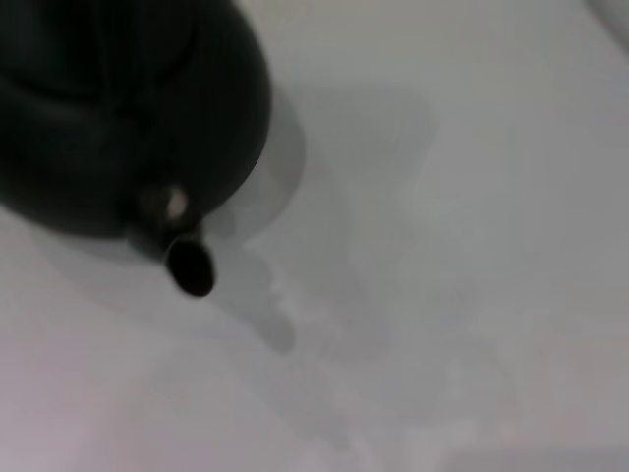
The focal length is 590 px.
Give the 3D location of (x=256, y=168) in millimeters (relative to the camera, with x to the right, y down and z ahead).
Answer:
(-32, -34, 291)

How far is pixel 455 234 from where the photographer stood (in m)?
0.292

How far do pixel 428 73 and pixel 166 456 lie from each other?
0.766 ft

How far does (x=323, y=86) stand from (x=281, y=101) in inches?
1.00

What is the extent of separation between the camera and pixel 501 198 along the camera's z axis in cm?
30.4

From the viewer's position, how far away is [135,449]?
23.2 centimetres

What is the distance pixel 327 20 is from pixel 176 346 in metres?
0.198

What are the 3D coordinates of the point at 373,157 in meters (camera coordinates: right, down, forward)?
(0.027, -0.041, 0.303)

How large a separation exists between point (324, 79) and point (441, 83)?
6.5 cm

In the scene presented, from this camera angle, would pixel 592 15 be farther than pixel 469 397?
Yes

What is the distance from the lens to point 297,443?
24.2cm

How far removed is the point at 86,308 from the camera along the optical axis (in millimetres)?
252

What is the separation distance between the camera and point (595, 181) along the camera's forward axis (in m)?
0.317

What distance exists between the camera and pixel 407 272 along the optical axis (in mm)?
280

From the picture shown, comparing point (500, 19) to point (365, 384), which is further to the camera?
point (500, 19)

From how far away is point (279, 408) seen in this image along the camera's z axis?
0.247 meters

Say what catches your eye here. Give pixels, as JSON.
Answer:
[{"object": "teapot", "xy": [119, 98]}]
